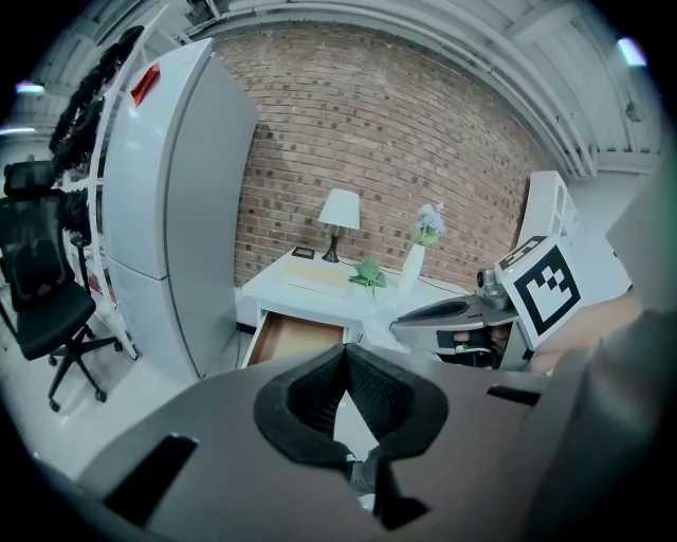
How far away from the viewer does pixel (195, 245) sit? 54.5 cm
hey which is further back, pixel (368, 364) or pixel (290, 270) pixel (290, 270)
Check whether the distance from the camera to pixel (260, 312) exceeds 32 cm. yes
Give the depth of pixel (391, 405) relative to the camera. 6.2 cm
